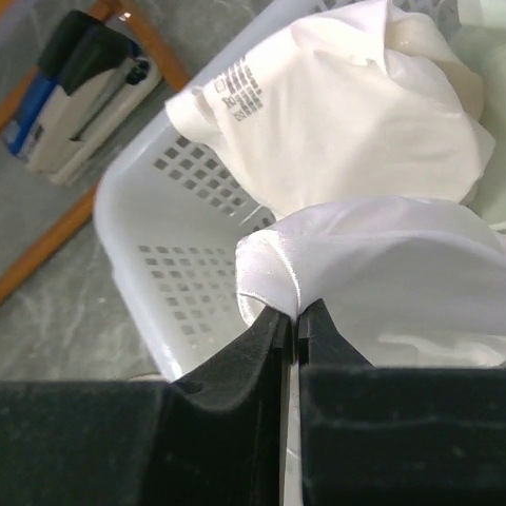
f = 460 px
(1) If this photo were rotated 180 degrees, which side would the stapler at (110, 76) be on, right or left?
A) right B) left
Solution: A)
(2) A puck slides from the stapler horizontally toward the left border of the image. Will it go over the image's central vertical line?
A) yes B) no
Solution: B)
